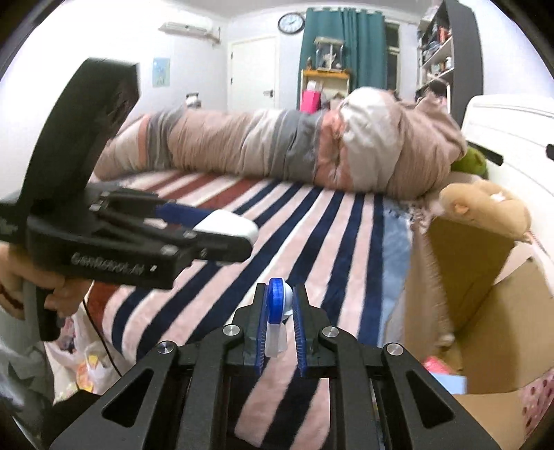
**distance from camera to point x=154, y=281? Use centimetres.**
8.0 centimetres

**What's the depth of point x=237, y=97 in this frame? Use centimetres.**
292.5 centimetres

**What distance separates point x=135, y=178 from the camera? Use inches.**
29.3 inches

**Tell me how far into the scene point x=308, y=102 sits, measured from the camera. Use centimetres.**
227.7 centimetres

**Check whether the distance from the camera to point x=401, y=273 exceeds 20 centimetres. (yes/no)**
yes

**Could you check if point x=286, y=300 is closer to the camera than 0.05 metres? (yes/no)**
no

